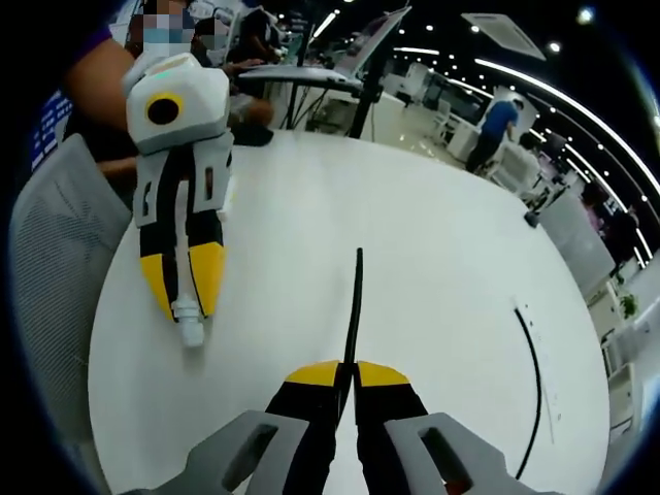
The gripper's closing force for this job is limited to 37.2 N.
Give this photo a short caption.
Robot grippers working at a white table
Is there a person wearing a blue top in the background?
Yes, a person in a blue top is standing in the background.
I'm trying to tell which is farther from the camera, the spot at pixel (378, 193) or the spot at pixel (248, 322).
The spot at pixel (378, 193)
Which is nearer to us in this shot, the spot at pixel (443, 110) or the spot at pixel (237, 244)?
The spot at pixel (237, 244)
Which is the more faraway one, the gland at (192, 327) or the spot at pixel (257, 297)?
The spot at pixel (257, 297)
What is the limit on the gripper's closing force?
The closing force is limited to 37.2 N.
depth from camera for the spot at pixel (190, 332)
Approximately 111 mm
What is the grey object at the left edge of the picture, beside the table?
It is a chair with a mesh back.
